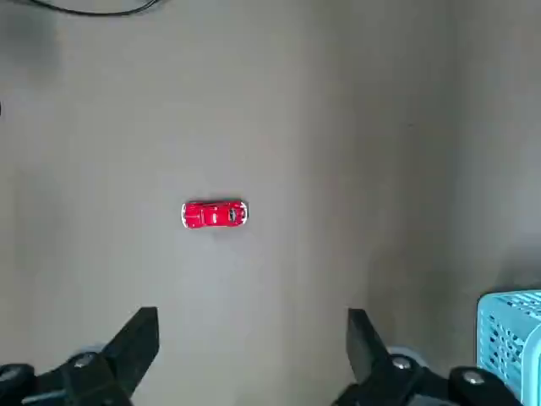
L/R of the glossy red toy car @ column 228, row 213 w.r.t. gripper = left
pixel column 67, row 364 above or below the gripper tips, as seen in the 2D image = below
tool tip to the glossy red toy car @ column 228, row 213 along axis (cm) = 42.2
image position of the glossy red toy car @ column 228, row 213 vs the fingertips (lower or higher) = higher
